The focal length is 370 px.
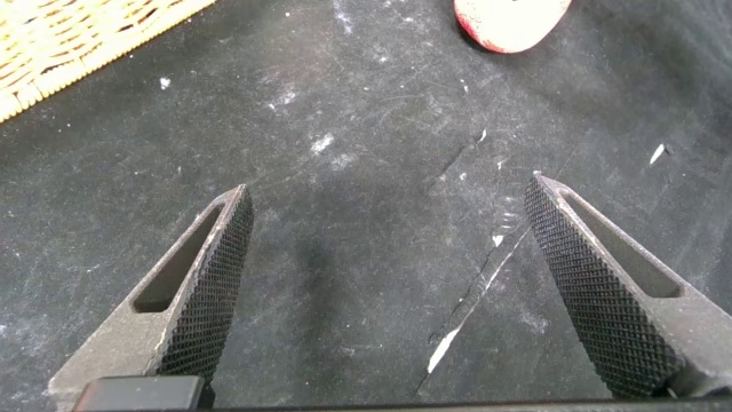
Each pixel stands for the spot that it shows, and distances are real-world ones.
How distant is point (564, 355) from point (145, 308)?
0.202 m

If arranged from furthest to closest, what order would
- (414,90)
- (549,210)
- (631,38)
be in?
(631,38), (414,90), (549,210)

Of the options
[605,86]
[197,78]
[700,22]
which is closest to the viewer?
[197,78]

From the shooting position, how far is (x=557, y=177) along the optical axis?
0.752ft

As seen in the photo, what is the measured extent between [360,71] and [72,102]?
0.152 meters

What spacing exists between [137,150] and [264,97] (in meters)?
0.070

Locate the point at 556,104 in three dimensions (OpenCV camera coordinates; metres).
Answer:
(0.134, -0.068, 0.248)

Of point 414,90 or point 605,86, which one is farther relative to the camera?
point 605,86

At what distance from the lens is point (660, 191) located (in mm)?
244

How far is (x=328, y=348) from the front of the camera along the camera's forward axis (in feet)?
0.560

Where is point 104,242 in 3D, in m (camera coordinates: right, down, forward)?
(-0.114, 0.017, 0.165)

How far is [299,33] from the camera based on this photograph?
0.223m

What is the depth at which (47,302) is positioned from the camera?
0.153m

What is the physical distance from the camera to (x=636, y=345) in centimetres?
7.4

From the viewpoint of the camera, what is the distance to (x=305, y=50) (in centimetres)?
22.0

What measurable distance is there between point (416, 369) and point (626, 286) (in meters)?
0.121

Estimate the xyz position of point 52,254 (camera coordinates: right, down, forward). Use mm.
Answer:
(-133, 22, 159)

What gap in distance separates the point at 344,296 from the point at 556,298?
119 mm

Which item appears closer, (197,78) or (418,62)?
(197,78)

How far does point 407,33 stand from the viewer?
0.788ft

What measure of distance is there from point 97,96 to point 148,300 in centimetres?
15.9

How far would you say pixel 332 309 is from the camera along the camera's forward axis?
177 millimetres

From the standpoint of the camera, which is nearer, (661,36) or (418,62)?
(418,62)
